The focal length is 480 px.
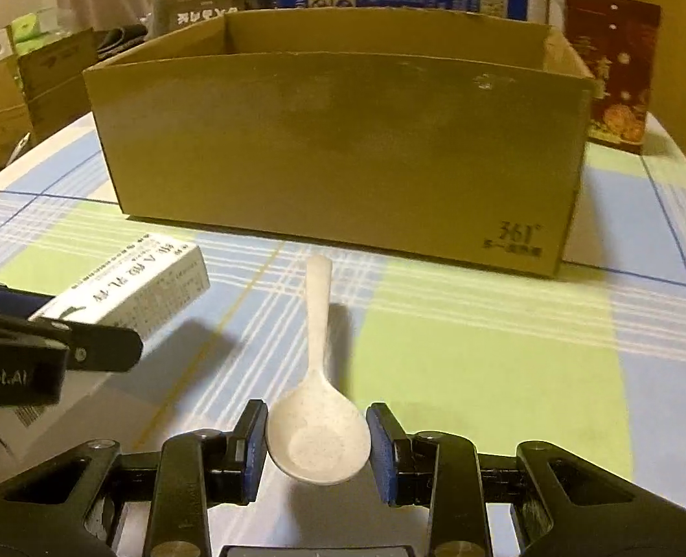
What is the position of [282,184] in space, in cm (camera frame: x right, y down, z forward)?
(-3.9, -6.2, 31.2)

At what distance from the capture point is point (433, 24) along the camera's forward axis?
403 millimetres

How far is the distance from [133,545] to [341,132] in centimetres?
23.8

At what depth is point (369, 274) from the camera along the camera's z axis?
0.30 meters

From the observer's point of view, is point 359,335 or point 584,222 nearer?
point 359,335

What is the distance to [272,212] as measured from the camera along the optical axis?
32.8cm

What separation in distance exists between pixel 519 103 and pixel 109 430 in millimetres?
267

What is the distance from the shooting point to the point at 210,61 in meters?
0.27

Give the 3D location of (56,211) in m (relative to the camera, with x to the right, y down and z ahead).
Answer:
(-0.267, -0.065, 0.395)

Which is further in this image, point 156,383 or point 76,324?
point 156,383

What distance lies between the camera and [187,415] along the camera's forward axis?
0.718ft

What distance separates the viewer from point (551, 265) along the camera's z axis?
28.7cm

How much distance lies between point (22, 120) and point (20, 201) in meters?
0.83

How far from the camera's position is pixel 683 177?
41.8 cm

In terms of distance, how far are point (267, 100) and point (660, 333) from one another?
27.8 cm

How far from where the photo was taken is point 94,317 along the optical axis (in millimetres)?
175

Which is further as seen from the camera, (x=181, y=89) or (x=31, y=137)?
(x=31, y=137)
